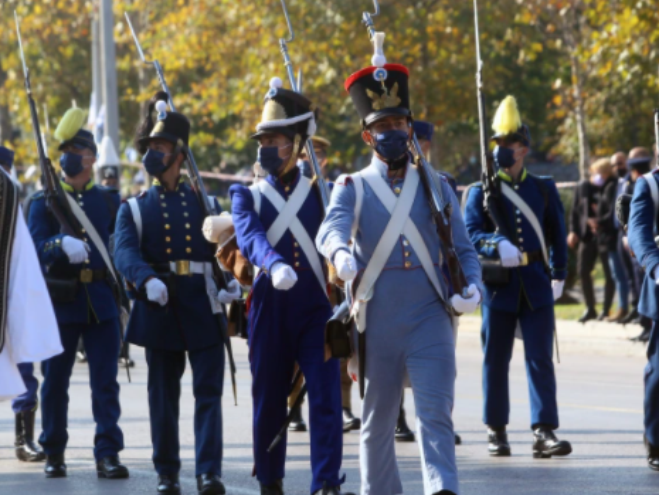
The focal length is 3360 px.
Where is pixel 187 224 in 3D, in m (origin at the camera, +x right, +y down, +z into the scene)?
(-0.80, -0.13, 18.98)

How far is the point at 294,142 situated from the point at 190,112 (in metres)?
57.8

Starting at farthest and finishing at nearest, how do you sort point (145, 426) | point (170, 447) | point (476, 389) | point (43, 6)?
point (43, 6) > point (476, 389) > point (145, 426) > point (170, 447)

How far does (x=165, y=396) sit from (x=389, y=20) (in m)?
36.0

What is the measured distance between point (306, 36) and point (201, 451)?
119 ft

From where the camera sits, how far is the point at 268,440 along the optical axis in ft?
56.1

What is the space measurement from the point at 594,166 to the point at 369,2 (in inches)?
527

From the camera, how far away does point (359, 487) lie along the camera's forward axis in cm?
1895

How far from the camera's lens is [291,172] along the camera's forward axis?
17.3 meters

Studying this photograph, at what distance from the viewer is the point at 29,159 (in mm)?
73771

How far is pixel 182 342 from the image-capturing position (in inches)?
732

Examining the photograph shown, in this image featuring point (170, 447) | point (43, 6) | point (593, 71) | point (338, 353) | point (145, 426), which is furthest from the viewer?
point (43, 6)

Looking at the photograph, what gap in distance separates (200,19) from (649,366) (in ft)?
131

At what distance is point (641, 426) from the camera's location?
24.1 metres

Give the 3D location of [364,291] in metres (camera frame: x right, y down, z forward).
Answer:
(0.16, 0.20, 15.16)

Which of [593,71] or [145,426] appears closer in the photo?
[145,426]

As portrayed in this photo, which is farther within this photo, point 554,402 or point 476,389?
point 476,389

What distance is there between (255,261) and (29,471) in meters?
4.94

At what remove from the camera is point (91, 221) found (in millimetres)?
21410

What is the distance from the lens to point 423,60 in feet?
183

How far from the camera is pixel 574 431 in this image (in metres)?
23.6

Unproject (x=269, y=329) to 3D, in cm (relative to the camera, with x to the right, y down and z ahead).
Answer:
(-30, 42, 1704)
